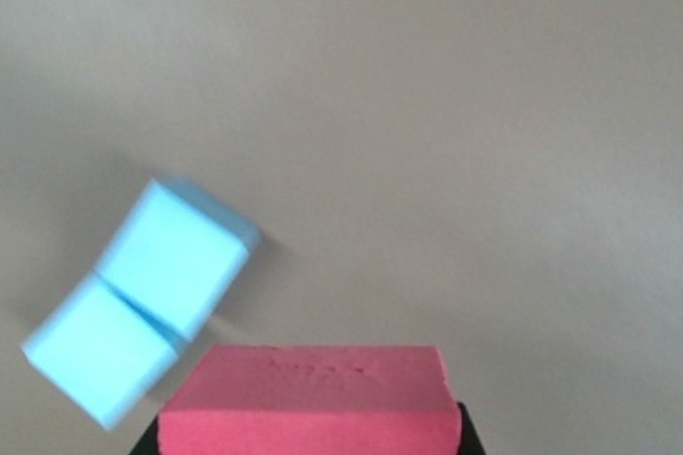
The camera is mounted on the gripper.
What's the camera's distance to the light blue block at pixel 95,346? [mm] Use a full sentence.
The distance from the camera to the light blue block at pixel 95,346 is 365 mm.
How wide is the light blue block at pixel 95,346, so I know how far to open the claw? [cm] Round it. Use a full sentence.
In reality, the light blue block at pixel 95,346 is 7 cm wide.
